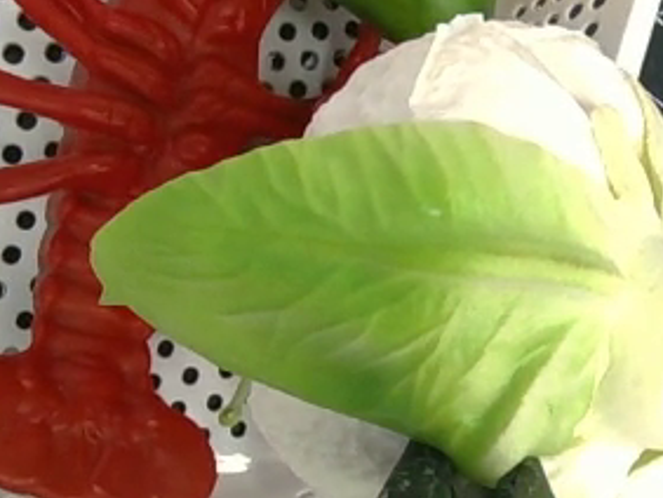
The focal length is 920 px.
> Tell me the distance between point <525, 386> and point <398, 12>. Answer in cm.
19.1
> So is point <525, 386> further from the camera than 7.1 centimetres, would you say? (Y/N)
Y
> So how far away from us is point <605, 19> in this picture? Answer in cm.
29.4
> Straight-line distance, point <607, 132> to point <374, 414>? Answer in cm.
6.0
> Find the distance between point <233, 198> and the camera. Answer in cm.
12.2
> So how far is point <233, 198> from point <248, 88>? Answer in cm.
18.1
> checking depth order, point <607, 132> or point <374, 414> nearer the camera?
point <374, 414>
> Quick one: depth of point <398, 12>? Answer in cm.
29.0
